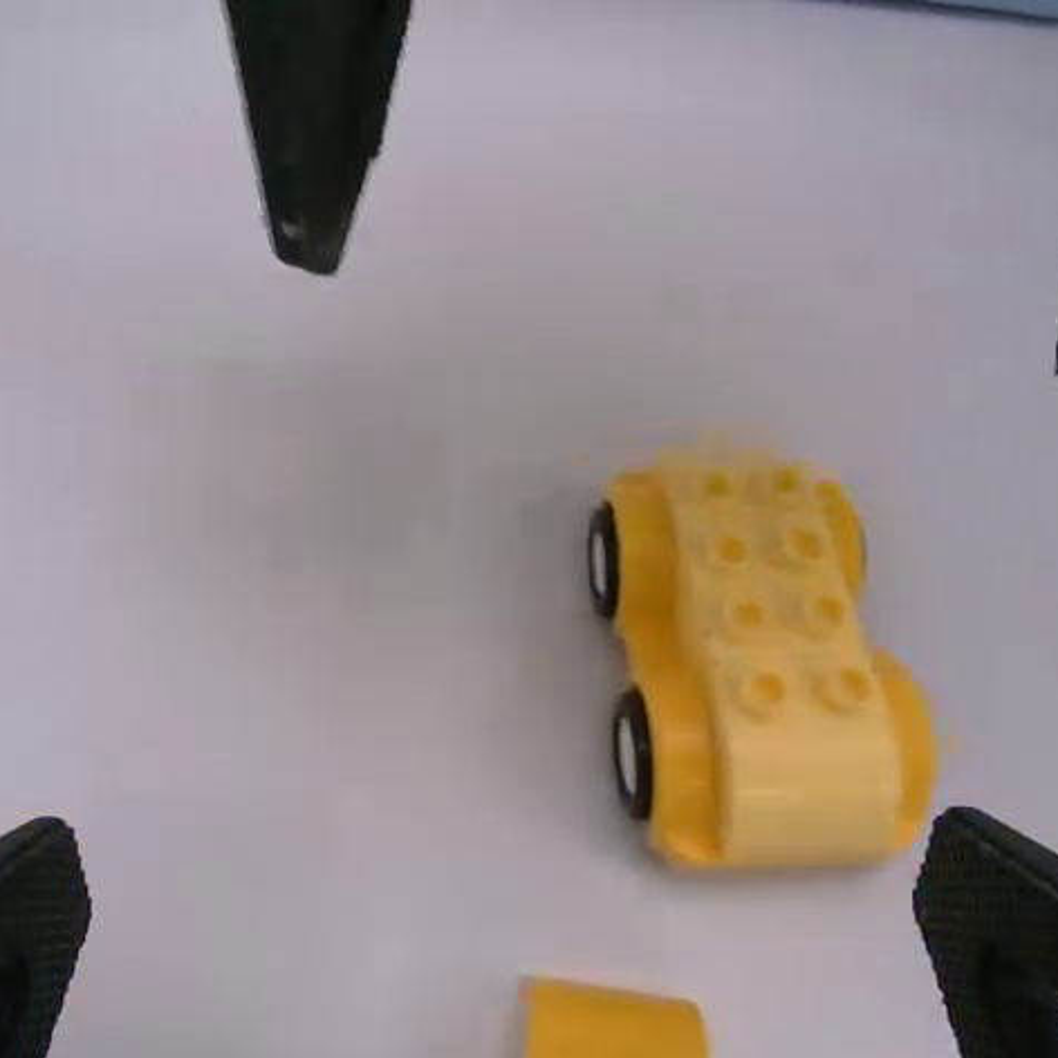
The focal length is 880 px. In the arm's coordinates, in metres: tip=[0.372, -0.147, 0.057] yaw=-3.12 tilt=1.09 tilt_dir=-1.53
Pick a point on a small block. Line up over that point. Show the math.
Small block: at (613, 1034)
Going straight down, the gripper lands at: (523, 994)
Offset right in the picture ≈ 0.016 m
Offset up in the picture ≈ -0.007 m
Picture right, in the arm's axes = (cos(yaw), sin(yaw)) = (cos(-3.12), sin(-3.12)) = (-1.000, -0.022)
Picture up, in the arm's axes = (-sin(yaw), cos(yaw)) = (0.022, -1.000)
Move = offset right × picture right + offset up × picture up = 0.016 × (-1.000, -0.022) + (-0.007) × (0.022, -1.000) = (-0.016, 0.007) m
New position = tip + move = (0.372, -0.147) + (-0.016, 0.007) = (0.356, -0.140) m
Distance to move = √((-0.016)² + 0.007²) = 0.017 m
Lined up before moving (within 0.02 m)? 0.017 < 0.02, so yes
